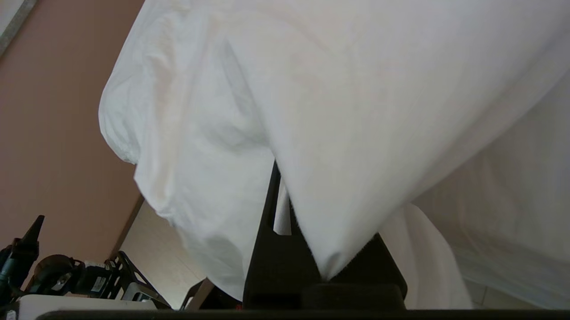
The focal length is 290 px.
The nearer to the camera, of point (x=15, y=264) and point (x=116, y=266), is point (x=15, y=264).
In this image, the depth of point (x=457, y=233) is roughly 0.263 m.
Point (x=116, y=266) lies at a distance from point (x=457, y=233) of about 0.861 m.
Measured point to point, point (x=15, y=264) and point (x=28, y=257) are 0.026 m apart.
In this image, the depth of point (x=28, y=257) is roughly 0.691 m.
